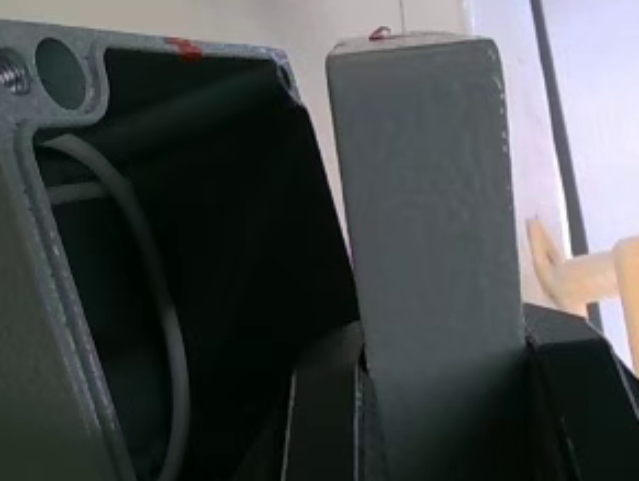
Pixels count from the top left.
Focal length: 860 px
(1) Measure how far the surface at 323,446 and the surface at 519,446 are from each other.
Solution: From the surface at 323,446 to the surface at 519,446 it is 0.020 metres.
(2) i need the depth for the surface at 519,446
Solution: Measured from the camera, the surface at 519,446 is 0.081 metres away.
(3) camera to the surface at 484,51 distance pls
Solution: Along the camera's viewing axis, the surface at 484,51 is 0.080 metres out.
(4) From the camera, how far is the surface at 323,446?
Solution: Looking through the camera, the surface at 323,446 is about 0.074 metres away.
